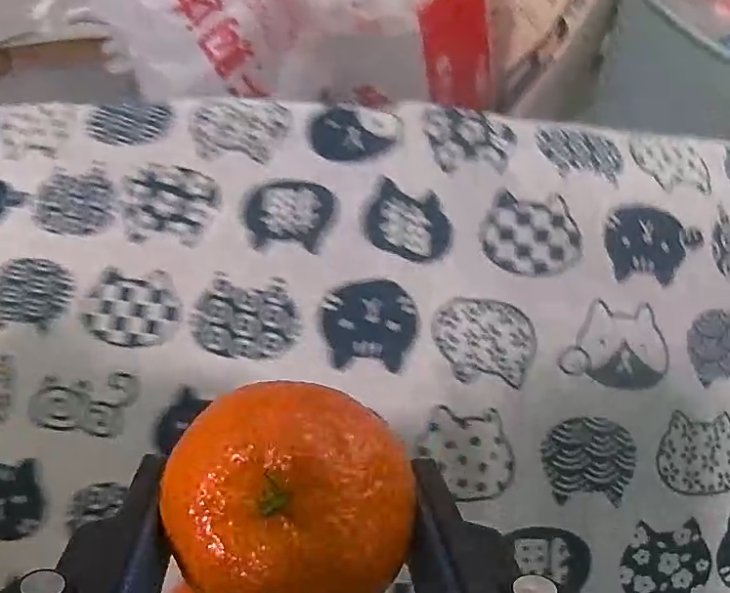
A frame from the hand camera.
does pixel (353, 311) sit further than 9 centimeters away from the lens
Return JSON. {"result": true}
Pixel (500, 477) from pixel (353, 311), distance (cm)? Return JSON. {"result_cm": 8.5}
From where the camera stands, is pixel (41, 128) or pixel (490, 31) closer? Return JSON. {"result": "pixel (41, 128)"}
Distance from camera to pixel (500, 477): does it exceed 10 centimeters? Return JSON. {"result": true}
